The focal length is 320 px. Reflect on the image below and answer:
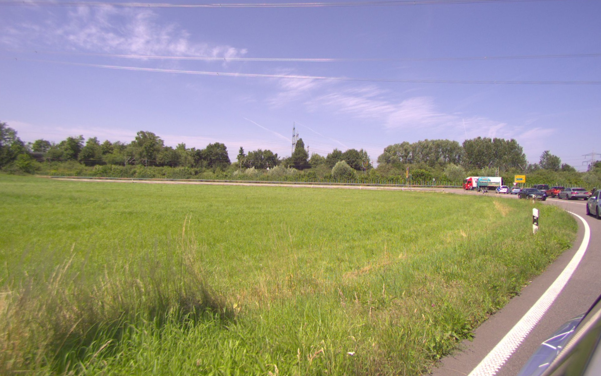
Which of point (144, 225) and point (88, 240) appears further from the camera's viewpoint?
point (144, 225)

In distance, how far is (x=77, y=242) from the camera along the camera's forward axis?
38.4ft

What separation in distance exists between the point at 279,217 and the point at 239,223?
3.16 meters

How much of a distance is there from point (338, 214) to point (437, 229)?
7821mm

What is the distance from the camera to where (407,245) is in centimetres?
1315

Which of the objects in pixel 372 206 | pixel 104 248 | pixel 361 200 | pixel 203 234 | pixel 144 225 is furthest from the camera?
pixel 361 200

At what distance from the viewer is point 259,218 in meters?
19.7

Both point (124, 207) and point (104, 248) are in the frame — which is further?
point (124, 207)

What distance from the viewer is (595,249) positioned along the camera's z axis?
7915 millimetres

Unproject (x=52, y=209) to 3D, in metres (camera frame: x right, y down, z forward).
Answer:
(-15.89, 1.32, 20.24)

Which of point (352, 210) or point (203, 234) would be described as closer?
point (203, 234)

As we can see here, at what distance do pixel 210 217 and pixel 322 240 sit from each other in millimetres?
8562

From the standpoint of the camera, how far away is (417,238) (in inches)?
572

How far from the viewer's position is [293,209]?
24.9 metres

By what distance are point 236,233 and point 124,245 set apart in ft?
14.8

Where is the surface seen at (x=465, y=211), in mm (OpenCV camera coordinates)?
(14557, 1948, 28396)

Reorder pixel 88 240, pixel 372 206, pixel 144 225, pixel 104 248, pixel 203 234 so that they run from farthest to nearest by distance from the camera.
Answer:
1. pixel 372 206
2. pixel 144 225
3. pixel 203 234
4. pixel 88 240
5. pixel 104 248

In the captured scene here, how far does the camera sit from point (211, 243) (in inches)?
484

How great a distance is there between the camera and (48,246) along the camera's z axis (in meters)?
10.9

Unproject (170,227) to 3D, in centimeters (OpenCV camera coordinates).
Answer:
(-639, 186, 1565)

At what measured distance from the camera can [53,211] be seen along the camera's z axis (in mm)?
19239

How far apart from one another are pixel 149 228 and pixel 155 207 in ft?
28.4

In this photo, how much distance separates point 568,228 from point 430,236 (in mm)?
5784
